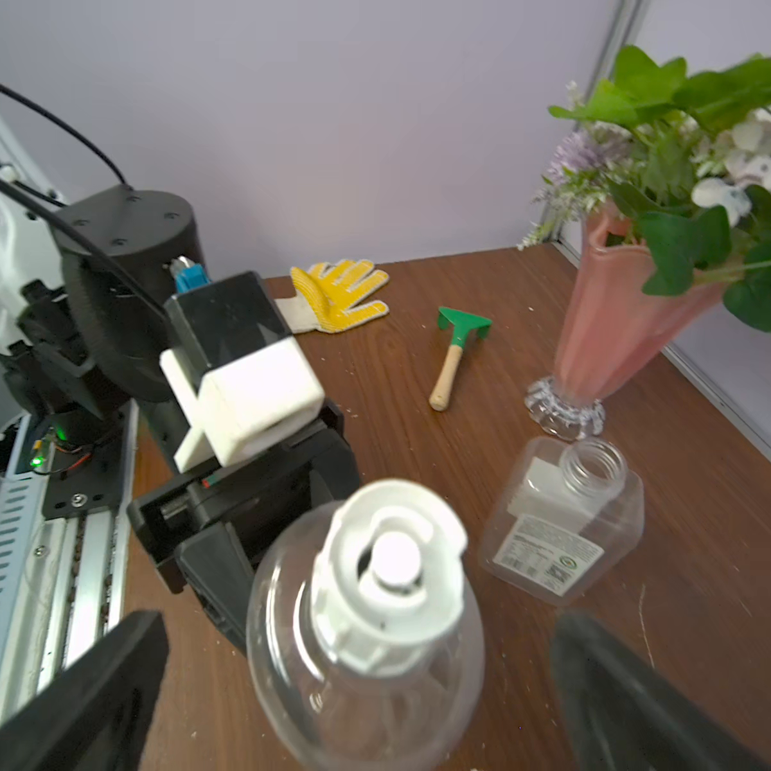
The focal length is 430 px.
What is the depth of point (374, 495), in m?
0.090
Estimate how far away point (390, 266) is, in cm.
73.9
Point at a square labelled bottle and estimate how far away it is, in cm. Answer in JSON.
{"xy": [563, 527], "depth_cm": 31.6}
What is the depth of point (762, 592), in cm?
40.7
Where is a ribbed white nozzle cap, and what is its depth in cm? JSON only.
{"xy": [389, 574], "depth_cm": 8.0}
